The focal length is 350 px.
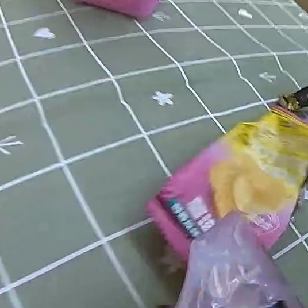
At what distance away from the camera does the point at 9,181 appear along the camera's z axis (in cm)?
16.9

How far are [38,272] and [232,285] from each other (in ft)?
0.281

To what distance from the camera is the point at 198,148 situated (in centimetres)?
20.8

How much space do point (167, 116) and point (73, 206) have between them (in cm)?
8.3

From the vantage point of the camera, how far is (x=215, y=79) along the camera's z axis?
0.824ft

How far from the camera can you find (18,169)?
17.4 cm

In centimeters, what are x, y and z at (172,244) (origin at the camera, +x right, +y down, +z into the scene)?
(0.8, 4.1, 15.7)

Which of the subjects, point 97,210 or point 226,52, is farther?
point 226,52

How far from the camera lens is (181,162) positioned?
199mm

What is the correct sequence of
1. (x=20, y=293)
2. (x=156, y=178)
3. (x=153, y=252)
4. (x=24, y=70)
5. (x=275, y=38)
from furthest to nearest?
(x=275, y=38) → (x=24, y=70) → (x=156, y=178) → (x=153, y=252) → (x=20, y=293)

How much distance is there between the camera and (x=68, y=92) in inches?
8.36

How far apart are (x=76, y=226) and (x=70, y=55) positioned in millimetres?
125

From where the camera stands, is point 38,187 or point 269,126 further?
point 269,126

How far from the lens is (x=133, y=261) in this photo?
15.8 centimetres

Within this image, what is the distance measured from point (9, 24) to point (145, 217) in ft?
0.610

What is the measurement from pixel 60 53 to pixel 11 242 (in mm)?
136

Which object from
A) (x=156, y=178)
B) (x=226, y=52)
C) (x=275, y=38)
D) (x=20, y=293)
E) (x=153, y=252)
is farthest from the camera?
(x=275, y=38)

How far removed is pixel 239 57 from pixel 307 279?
0.183 metres

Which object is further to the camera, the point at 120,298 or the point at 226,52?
the point at 226,52

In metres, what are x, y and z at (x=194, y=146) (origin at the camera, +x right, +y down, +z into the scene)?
(0.024, -0.005, 0.208)

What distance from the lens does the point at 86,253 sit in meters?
0.156

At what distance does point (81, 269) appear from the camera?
0.151 m

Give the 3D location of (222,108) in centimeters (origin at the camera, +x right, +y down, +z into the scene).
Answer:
(4.5, -3.1, 23.4)
